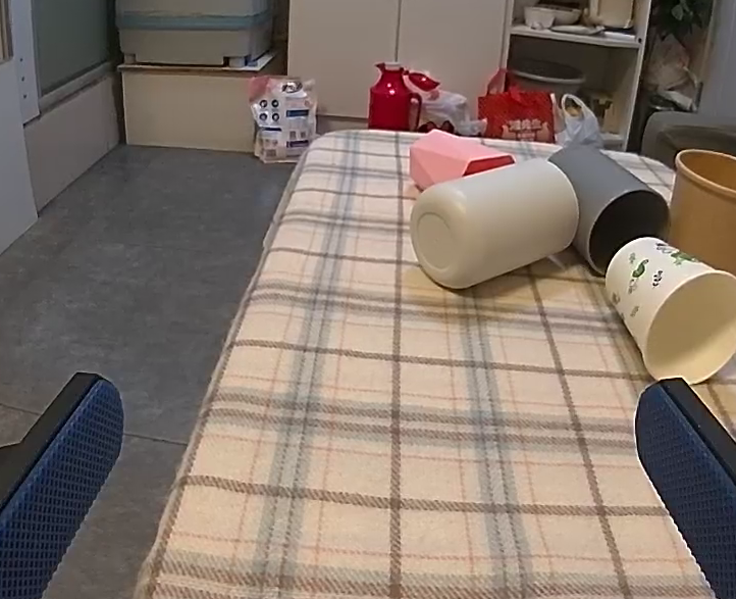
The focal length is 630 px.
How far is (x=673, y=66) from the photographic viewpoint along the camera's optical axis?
6.719ft

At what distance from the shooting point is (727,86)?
184.1 centimetres

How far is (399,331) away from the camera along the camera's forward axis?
373mm

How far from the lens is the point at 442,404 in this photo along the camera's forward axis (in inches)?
12.67

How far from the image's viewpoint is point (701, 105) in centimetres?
205.4

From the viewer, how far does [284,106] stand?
1.851 metres

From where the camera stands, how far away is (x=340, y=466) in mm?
282

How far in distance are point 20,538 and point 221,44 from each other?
77.71 inches

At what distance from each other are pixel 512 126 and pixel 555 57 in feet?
1.416

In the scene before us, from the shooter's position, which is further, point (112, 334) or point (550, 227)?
point (112, 334)

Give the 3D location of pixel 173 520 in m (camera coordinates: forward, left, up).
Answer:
(0.247, 0.082, -0.096)

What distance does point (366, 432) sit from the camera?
0.993 feet

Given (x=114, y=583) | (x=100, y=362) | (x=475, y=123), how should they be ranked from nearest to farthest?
(x=114, y=583)
(x=100, y=362)
(x=475, y=123)

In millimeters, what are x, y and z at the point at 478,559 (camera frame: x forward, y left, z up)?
(241, -44, -109)

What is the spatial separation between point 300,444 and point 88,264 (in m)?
1.233

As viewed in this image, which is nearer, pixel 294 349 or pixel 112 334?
pixel 294 349

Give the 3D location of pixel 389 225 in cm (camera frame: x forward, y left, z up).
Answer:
(48.5, -1.7, 5.8)

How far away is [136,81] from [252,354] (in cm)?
185.7

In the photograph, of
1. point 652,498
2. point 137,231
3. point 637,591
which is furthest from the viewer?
point 137,231

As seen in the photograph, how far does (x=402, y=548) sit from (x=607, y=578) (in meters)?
0.087

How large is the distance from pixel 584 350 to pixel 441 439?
120 millimetres

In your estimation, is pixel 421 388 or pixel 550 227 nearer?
pixel 421 388

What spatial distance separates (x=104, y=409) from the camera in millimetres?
103
